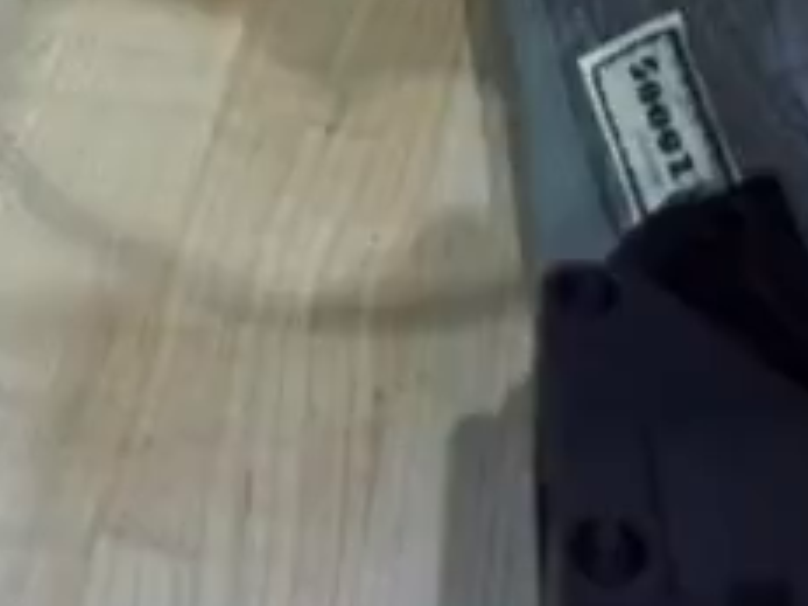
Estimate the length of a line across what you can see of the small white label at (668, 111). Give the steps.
True size ≈ 1.8 cm
Opposite edges: (604, 133), (704, 99)
Apparent size = sqrt((704 - 604)^2 + (133 - 99)^2) = 106 px
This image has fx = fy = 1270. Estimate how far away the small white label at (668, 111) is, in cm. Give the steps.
Depth = focal length * true size / apparent size = 1270 * 1.8 / 106 = 21.6 cm
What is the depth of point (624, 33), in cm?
22.5
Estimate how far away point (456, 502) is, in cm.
22.6
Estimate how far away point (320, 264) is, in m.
0.244
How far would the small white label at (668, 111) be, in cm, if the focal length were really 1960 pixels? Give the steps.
Depth = focal length * true size / apparent size = 1960 * 1.8 / 106 = 33.3 cm
